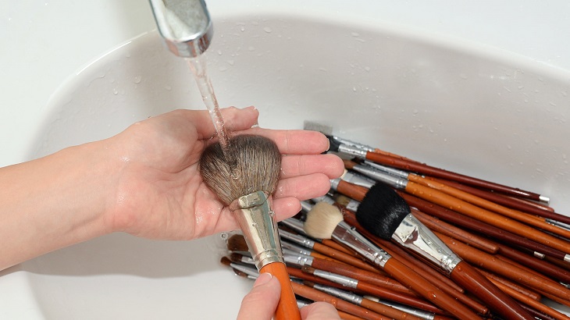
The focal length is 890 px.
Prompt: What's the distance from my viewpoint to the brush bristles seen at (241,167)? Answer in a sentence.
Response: In this image, the depth of the brush bristles seen at (241,167) is roughly 63.4cm.

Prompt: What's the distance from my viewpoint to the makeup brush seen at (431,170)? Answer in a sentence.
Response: In this image, the depth of the makeup brush seen at (431,170) is roughly 74.0cm.

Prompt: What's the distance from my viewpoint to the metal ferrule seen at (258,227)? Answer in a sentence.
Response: In this image, the depth of the metal ferrule seen at (258,227) is roughly 62.6cm.

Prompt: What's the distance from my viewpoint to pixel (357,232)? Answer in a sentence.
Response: In this image, the depth of pixel (357,232) is roughly 71.5cm.

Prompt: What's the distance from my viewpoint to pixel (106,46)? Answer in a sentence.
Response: In this image, the depth of pixel (106,46) is roughly 69.9cm.

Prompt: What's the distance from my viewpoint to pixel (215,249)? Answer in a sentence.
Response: In this image, the depth of pixel (215,249) is roughly 76.8cm.

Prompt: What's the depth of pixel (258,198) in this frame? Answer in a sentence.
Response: From the lens, pixel (258,198) is about 63.3cm away.

